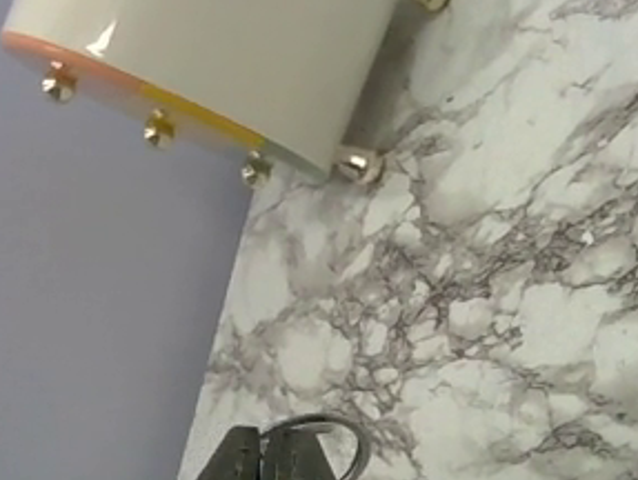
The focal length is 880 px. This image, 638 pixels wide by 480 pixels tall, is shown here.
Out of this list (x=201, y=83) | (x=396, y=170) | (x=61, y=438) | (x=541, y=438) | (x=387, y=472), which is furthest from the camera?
(x=61, y=438)

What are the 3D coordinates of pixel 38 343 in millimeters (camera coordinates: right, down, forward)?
(-247, 91, 763)

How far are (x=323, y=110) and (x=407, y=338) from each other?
165mm

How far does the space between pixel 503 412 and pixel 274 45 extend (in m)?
0.26

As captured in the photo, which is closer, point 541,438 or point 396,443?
point 541,438

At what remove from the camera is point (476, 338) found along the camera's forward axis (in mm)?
445

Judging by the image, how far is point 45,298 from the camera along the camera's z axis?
2.532 feet

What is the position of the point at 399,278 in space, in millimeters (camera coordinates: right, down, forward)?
(49, 24, 536)

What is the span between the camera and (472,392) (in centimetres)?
43.0

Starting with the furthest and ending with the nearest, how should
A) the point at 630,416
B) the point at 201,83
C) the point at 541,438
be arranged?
1. the point at 201,83
2. the point at 541,438
3. the point at 630,416

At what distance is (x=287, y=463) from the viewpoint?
0.394ft

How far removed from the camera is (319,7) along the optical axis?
55.1 centimetres

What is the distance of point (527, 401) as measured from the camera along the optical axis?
393mm

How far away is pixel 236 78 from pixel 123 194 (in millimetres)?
324

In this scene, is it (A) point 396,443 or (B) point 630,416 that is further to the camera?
(A) point 396,443

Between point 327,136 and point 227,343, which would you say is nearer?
point 327,136

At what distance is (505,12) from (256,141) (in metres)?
0.17

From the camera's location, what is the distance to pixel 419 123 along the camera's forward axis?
585mm

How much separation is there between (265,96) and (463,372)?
0.684ft

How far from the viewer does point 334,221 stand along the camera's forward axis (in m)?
0.65

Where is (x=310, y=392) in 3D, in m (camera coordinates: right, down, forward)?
(-0.006, 0.103, 0.587)

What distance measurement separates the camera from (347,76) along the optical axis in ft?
1.94

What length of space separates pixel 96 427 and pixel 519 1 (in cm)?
50.5
